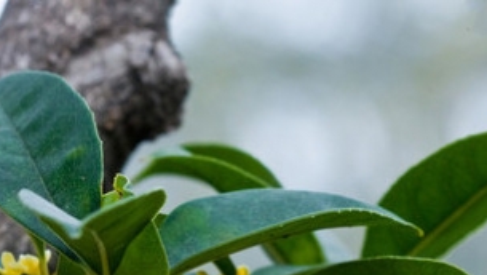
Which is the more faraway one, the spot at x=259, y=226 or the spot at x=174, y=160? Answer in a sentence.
The spot at x=174, y=160 is deeper.
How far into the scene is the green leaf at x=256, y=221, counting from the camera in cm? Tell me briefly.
35.6 centimeters.
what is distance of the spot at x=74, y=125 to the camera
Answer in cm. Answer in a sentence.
I'd say 36.6 centimeters.
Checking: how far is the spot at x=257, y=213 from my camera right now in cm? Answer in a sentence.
It's 35.8 centimeters away.
